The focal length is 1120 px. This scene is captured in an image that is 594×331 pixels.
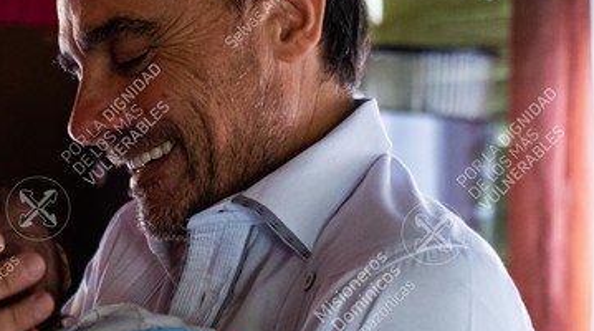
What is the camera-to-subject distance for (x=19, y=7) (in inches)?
154

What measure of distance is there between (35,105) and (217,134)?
9.24ft

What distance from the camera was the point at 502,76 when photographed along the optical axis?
4.24 metres

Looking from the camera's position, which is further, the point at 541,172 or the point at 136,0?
the point at 541,172

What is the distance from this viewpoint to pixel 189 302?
46.4 inches

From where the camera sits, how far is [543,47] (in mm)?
3937

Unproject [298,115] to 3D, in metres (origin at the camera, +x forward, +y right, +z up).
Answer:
(1.20, 0.00, 0.05)

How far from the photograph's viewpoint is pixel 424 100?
4427 mm

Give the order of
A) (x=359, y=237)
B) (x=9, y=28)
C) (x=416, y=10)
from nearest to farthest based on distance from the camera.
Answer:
1. (x=359, y=237)
2. (x=9, y=28)
3. (x=416, y=10)

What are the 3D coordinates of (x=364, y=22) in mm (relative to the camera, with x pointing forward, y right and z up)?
(1296, 76, 163)

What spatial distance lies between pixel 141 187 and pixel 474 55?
324 cm

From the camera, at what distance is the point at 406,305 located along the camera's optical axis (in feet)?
3.12

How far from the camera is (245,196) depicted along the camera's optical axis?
112cm

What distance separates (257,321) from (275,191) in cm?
14

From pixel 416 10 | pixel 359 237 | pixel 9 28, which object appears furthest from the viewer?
pixel 416 10

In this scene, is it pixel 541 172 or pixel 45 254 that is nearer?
pixel 45 254

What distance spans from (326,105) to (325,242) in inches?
7.2

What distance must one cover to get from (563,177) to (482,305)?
118 inches

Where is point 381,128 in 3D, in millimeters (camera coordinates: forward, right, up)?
(1219, 88, 40)

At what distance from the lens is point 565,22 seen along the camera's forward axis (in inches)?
153

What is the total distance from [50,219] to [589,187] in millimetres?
2664

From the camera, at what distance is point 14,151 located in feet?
12.5
